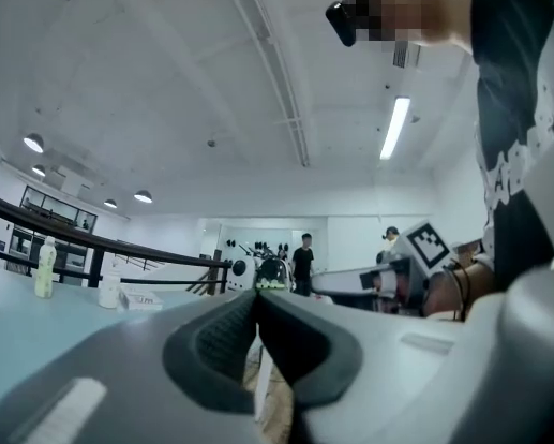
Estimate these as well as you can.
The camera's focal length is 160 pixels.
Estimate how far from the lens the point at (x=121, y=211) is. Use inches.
The depth is 192.6 in.
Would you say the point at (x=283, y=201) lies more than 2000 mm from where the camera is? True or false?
True.
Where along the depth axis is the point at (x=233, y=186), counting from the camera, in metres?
I'd estimate 4.208 m.
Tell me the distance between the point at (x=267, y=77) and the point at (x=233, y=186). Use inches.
110.3 in or so.
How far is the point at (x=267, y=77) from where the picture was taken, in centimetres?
It's 194.3 cm away.
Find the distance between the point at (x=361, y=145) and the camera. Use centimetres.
Maybe 309.1 cm.
